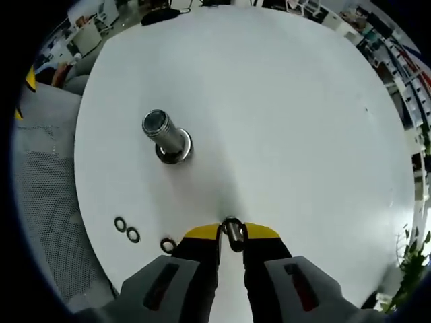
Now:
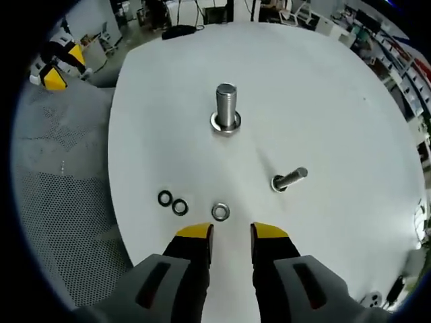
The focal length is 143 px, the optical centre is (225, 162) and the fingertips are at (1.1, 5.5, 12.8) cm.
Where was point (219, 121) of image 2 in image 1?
[164, 149]
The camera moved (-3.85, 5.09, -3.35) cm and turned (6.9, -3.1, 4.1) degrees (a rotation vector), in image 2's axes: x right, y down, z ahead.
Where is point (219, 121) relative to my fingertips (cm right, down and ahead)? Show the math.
Match in image 1: (164, 149)
Lens distortion: small
With the camera's turn undone = (164, 149) rotated by (-6.9, 3.1, -4.1) degrees = (173, 170)
Shift in y = 170 - 121 = 49 px
Pixels from centre = 170 - 162 = 8 px
Depth = (focal length * move down - pixels from centre * move ahead) / shift = (143 * 5.09 - 8 * (-3.35)) / 49 = (727.87 - (-26.8)) / 49 = 754.67 / 49 = 15.4 cm
Right of the camera = (x - centre x) * depth / focal length = (219 - 225) * 15.4 / 143 = -0.6 cm
Down from the camera = (y - centre y) * depth / focal length = (121 - 162) * 15.4 / 143 = -4.4 cm
Offset = (right, down, depth) - fingertips = (-0.6, -4.4, 15.4) - (1.1, 5.5, 12.8) = (-1.7, -9.9, 2.6) cm
Is that point where the fingertips would close? no
